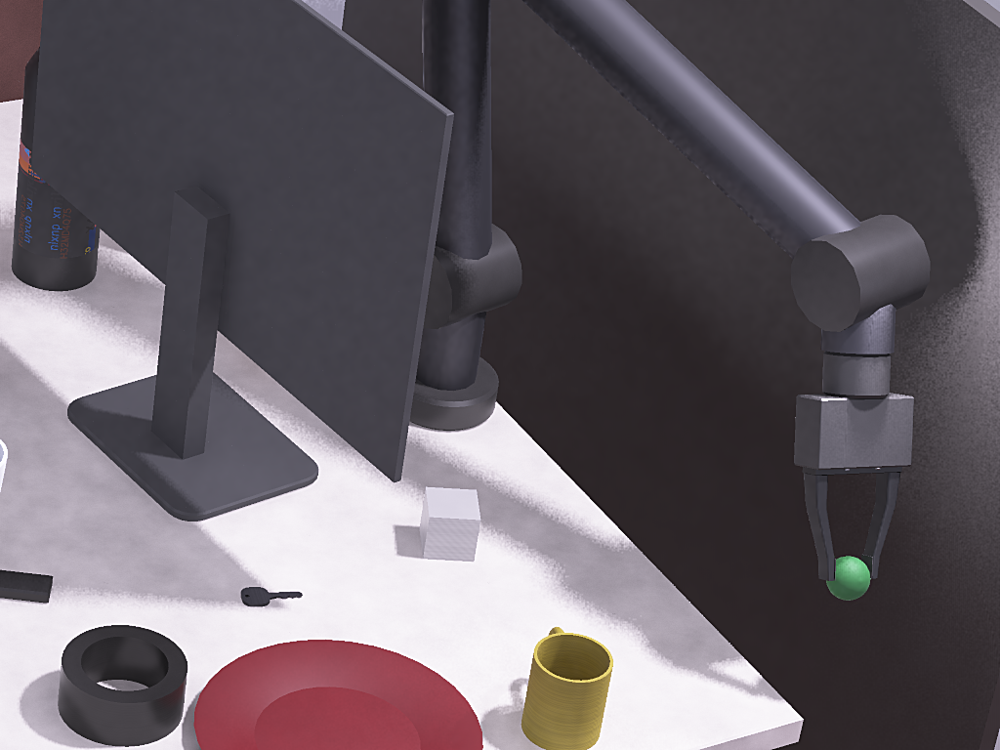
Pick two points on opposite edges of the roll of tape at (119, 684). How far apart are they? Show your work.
Real size ~ 10.8 cm
Edges: (60, 678), (185, 692)
Size in pixels = sqrt((185 - 60)**2 + (692 - 678)**2) = 126 px
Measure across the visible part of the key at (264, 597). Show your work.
Real size ~ 5.6 cm
Edges: (241, 597), (301, 597)
Size in pixels = 301 - 241 = 60 px
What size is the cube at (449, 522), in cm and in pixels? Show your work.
Real size ~ 6.9 cm
Edges: (447, 560), (451, 488)
Size in pixels = sqrt((451 - 447)**2 + (560 - 488)**2) = 72 px
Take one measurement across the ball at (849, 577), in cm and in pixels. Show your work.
Real size ~ 3.8 cm
Edges: (841, 598), (858, 559)
Size in pixels = sqrt((858 - 841)**2 + (598 - 559)**2) = 43 px
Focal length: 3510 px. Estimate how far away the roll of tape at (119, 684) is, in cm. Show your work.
Depth = focal length * real size / size in pixels = 3510 * 10.8 / 126 = 300.9 cm
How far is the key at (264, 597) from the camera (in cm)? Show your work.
Depth = focal length * real size / size in pixels = 3510 * 5.6 / 60 = 327.6 cm
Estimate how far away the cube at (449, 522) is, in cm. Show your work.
Depth = focal length * real size / size in pixels = 3510 * 6.9 / 72 = 336.4 cm
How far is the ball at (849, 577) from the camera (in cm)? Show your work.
Depth = focal length * real size / size in pixels = 3510 * 3.8 / 43 = 310.2 cm
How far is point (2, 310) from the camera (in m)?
3.575
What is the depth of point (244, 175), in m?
3.214
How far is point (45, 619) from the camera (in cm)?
315.7
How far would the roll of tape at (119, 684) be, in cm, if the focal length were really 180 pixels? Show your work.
Depth = focal length * real size / size in pixels = 180 * 10.8 / 126 = 15.4 cm
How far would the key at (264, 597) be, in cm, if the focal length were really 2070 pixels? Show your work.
Depth = focal length * real size / size in pixels = 2070 * 5.6 / 60 = 193.2 cm
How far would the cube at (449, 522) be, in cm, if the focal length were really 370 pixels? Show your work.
Depth = focal length * real size / size in pixels = 370 * 6.9 / 72 = 35.5 cm
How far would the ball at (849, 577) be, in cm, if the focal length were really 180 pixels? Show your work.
Depth = focal length * real size / size in pixels = 180 * 3.8 / 43 = 15.9 cm
